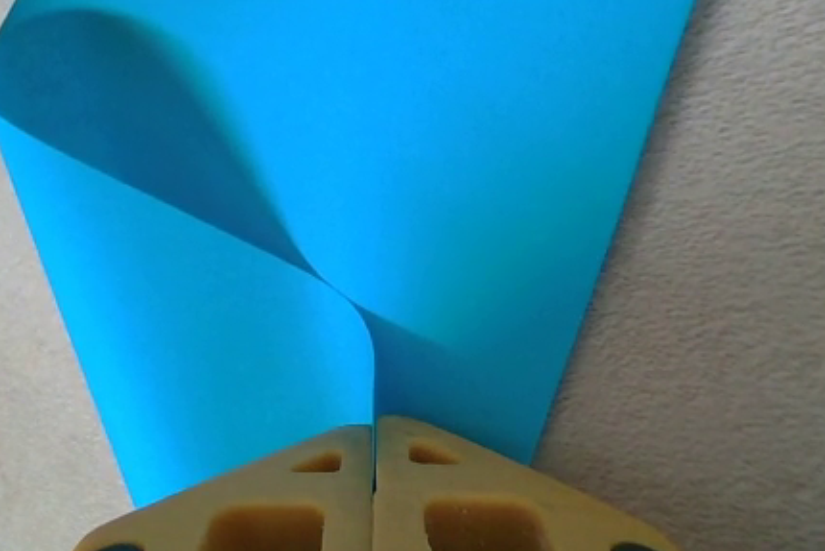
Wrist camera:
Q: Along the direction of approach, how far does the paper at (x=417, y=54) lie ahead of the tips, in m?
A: 0.012 meters
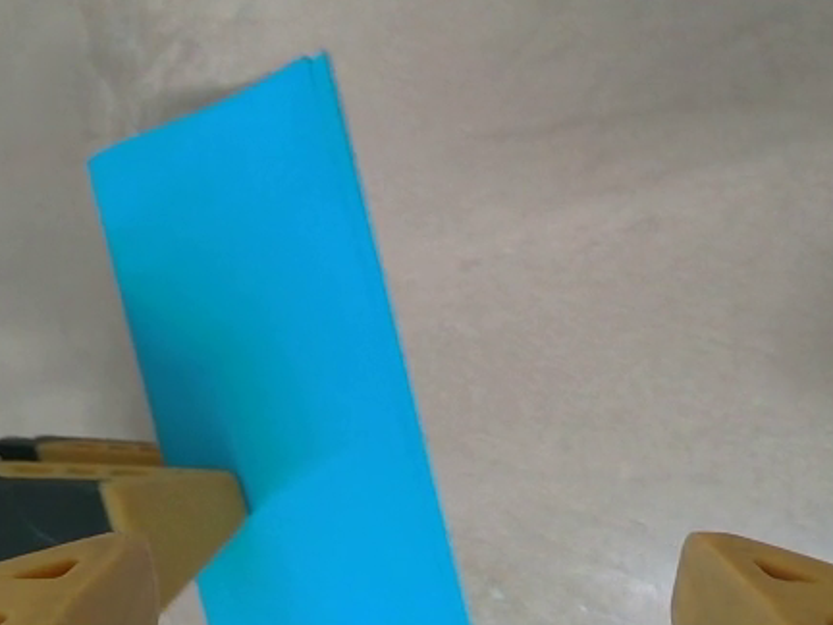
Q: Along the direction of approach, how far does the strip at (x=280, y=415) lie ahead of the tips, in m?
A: 0.101 meters
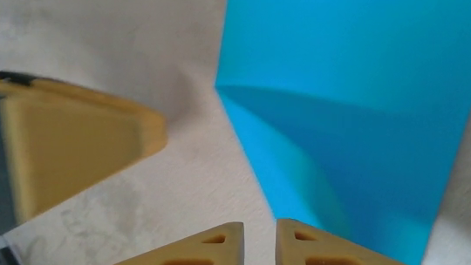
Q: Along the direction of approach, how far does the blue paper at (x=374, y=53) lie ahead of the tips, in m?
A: 0.037 meters
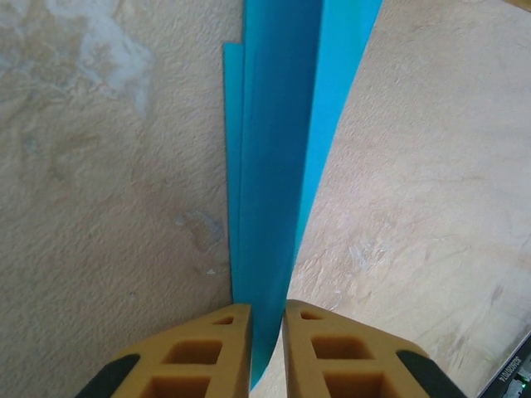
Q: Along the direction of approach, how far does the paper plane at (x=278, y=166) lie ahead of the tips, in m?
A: 0.009 meters
